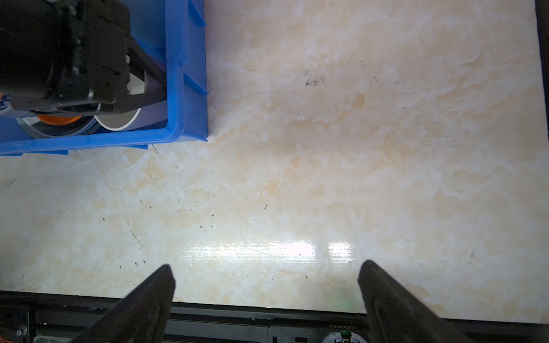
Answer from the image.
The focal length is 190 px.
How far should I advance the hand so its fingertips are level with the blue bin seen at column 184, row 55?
approx. 163 mm
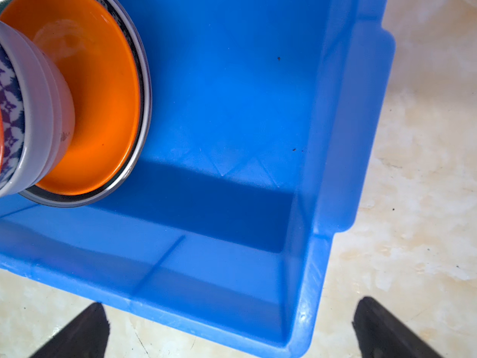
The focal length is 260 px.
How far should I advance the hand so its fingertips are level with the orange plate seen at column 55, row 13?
approx. 176 mm
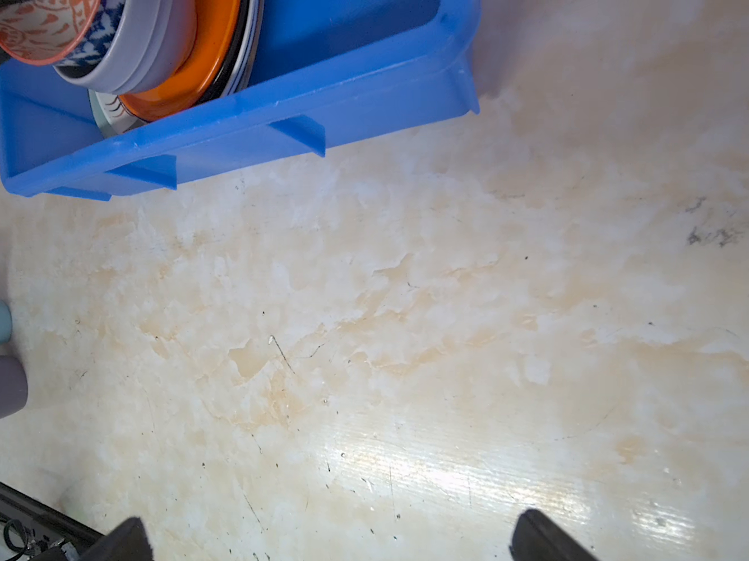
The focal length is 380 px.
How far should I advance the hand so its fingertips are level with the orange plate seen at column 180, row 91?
approx. 255 mm
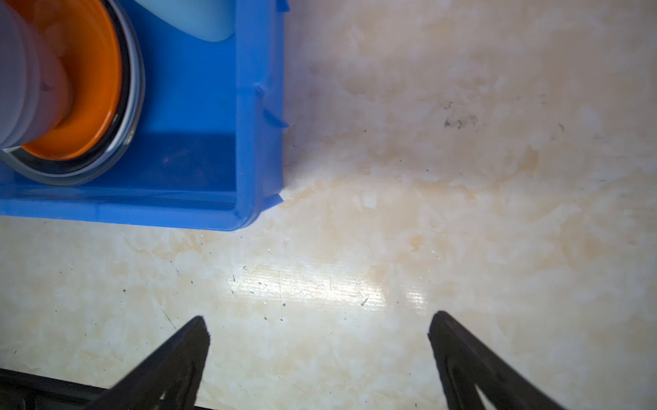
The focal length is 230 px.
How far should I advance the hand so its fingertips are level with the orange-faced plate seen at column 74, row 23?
approx. 199 mm
